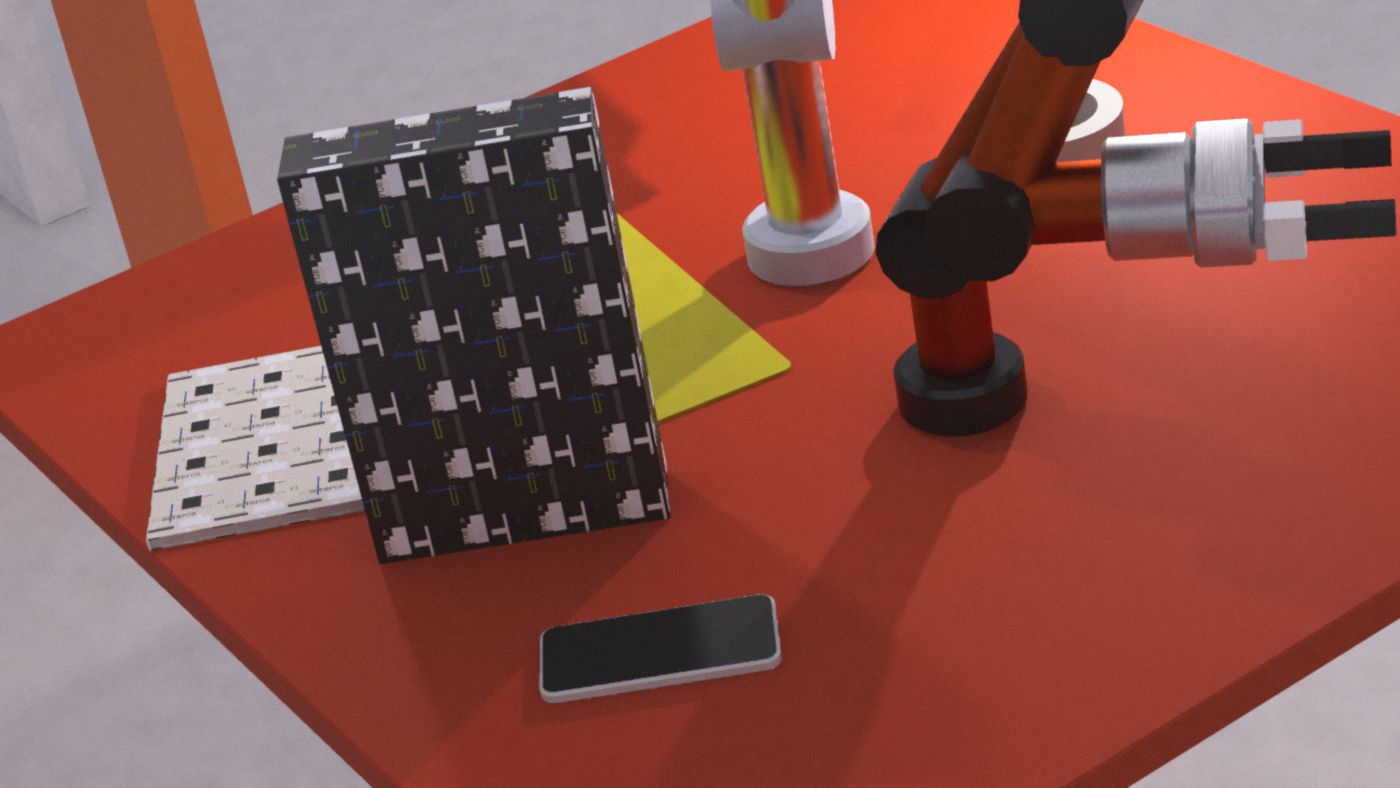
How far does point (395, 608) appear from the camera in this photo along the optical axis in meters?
1.774

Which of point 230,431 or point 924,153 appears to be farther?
point 924,153

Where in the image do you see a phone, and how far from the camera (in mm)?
[659,649], 1678 mm

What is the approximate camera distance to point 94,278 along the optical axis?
4.192 metres

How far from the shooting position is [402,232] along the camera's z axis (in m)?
1.696

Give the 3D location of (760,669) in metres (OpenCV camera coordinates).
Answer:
(0.035, 0.161, 1.655)

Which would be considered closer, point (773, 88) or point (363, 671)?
point (363, 671)

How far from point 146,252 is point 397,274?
224.7 centimetres

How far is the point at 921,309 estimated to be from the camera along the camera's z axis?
5.956 ft

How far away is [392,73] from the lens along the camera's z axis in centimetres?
465.6

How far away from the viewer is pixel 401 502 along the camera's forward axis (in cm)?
179.4

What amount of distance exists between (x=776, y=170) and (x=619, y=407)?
12.39 inches

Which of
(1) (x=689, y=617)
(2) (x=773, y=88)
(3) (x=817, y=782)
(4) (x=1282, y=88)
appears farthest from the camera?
(4) (x=1282, y=88)

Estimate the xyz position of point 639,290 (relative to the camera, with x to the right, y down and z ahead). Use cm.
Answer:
(-4.4, -7.6, 206.8)

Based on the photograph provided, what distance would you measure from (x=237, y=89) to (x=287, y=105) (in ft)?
0.442

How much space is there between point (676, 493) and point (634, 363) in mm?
122

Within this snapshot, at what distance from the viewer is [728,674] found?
5.433 feet

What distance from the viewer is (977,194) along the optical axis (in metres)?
1.686
